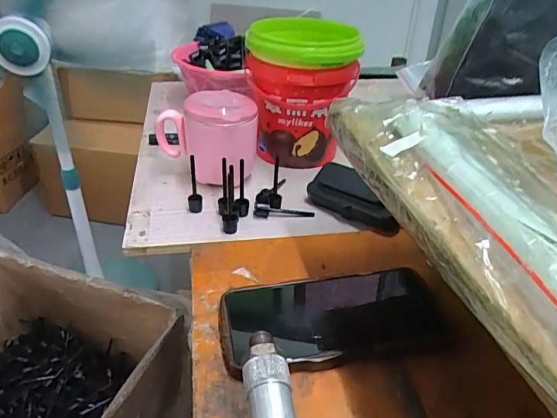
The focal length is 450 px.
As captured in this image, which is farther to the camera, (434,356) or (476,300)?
(434,356)

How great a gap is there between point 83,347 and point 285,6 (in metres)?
0.969

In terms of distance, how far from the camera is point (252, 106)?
47.2 centimetres

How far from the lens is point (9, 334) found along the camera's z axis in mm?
946

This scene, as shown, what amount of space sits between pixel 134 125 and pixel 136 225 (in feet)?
4.083

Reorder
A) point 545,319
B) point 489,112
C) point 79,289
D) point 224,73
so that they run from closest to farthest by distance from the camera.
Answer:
point 545,319, point 489,112, point 224,73, point 79,289

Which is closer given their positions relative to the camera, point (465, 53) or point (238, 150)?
point (465, 53)

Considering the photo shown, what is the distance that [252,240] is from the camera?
0.434 metres

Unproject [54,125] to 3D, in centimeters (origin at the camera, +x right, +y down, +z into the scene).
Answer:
(-53.5, -20.0, 107.0)

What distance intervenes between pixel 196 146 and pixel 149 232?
0.118m

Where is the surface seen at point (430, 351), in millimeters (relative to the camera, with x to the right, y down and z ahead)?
(110, 102, 323)

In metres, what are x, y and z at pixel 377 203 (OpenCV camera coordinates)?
(0.097, -0.005, 0.442)

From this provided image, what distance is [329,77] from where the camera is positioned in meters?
0.490

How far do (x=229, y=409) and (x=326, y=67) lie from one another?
352 millimetres

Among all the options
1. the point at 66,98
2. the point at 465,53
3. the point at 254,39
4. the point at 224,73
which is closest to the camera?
the point at 465,53

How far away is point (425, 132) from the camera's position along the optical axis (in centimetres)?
26.8

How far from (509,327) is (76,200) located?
1132 mm

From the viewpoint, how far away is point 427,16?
1.664 meters

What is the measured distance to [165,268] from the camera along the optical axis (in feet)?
4.839

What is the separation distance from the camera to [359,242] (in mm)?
428

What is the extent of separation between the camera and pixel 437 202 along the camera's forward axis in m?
0.226

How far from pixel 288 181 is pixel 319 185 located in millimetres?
66

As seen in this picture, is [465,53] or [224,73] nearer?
[465,53]
